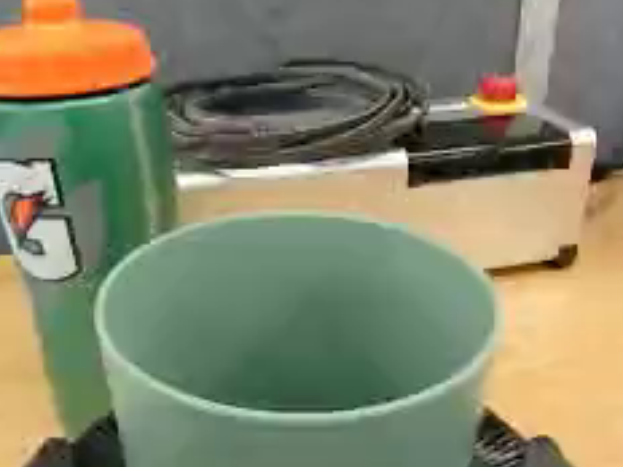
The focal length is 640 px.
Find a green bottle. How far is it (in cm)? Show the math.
Location: (73, 111)
Endpoints: (0, 220), (174, 184)
Apparent span = √((174 - 0)² + (220 - 184)²) = 178 px
Physical span ≈ 7.3 cm
Distance from the camera = focal length × physical span / apparent span = 640 × 7.3 / 178 = 26.2 cm
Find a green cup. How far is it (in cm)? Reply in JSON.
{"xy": [294, 358], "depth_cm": 18.8}
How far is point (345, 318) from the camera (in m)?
0.18
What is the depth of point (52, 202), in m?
0.25
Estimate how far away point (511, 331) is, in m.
0.42
